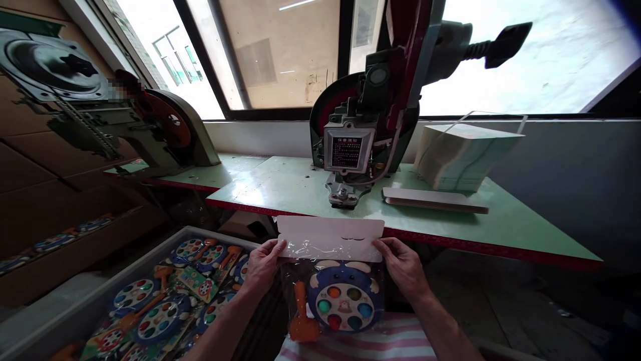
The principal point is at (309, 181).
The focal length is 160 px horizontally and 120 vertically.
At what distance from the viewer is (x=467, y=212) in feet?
1.387

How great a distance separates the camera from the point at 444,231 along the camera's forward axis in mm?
389

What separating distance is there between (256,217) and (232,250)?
0.330 meters

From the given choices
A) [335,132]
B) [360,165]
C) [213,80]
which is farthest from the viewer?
[213,80]

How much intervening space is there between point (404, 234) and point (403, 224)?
3.6 centimetres

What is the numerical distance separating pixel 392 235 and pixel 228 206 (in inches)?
21.29

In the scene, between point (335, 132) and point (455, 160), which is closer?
point (335, 132)

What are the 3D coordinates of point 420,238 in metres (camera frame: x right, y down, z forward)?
(0.283, 0.194, 0.403)

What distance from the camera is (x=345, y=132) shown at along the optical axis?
309 mm

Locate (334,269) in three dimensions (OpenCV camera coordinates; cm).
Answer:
(5.2, 25.6, 34.6)

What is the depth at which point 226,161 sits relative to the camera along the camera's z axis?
1.074m

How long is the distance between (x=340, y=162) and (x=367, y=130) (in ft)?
0.327

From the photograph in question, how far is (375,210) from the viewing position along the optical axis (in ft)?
1.571

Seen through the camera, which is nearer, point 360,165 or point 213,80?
point 360,165

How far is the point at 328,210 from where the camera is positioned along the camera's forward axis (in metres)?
0.496

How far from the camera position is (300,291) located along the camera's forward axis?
34.2 centimetres

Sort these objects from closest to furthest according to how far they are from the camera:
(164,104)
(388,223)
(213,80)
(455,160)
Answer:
(388,223)
(455,160)
(164,104)
(213,80)

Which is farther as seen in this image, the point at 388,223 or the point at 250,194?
the point at 250,194

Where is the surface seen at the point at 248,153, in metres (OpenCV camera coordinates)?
(-0.459, -0.277, 1.173)

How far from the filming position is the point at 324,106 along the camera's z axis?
0.604m

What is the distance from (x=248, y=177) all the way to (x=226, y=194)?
0.159 metres

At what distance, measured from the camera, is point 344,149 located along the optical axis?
1.081 ft

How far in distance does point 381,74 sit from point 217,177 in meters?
0.926
